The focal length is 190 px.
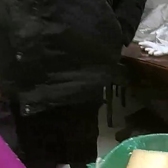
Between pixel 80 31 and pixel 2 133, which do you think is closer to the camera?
pixel 80 31

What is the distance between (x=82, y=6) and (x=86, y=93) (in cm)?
22.5

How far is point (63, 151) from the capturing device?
697 millimetres

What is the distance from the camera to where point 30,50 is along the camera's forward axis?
0.436m

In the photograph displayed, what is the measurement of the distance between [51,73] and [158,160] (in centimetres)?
40.5

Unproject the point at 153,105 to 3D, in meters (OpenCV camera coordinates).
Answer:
(0.486, 0.145, 1.280)

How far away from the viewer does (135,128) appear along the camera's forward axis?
1.223m

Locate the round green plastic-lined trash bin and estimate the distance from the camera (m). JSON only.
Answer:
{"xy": [115, 153], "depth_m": 0.287}

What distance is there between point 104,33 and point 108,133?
44.38 inches

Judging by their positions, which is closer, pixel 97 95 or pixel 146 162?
pixel 146 162

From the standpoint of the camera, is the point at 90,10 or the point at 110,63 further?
the point at 110,63

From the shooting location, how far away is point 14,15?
406mm

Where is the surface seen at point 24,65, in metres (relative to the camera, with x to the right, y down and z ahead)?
(-0.147, -0.050, 0.452)

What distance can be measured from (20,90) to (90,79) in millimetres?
189

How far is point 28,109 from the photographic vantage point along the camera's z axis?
1.622 feet

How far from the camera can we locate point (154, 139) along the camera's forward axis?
31.7cm

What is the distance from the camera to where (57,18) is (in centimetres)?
41.7

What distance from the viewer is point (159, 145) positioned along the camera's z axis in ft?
1.040
